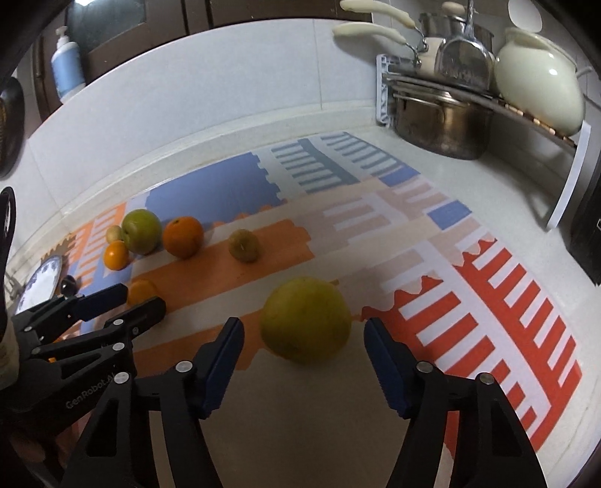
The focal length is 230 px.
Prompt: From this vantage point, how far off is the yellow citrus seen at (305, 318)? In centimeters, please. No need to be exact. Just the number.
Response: 11

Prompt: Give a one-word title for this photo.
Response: Fruit

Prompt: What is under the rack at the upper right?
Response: A metal pot is under the rack.

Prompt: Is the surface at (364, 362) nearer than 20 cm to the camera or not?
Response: yes

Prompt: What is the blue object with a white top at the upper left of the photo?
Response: It is a pump bottle.

